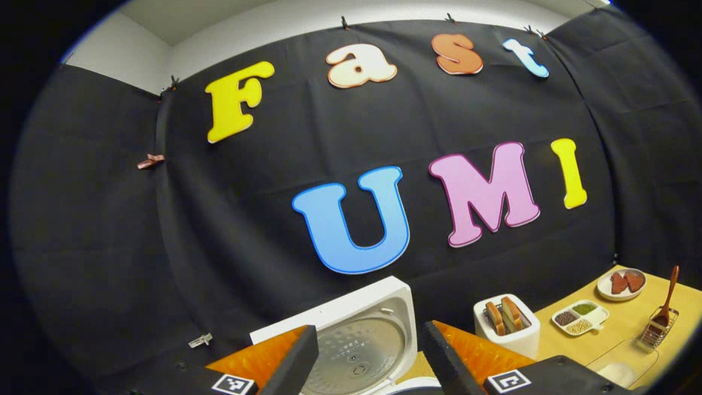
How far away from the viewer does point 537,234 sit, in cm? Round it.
62 cm

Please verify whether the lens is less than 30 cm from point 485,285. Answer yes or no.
no

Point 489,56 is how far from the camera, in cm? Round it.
66 cm

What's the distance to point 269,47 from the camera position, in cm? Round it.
77 cm

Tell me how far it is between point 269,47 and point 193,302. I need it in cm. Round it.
113 cm

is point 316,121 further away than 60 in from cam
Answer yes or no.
no

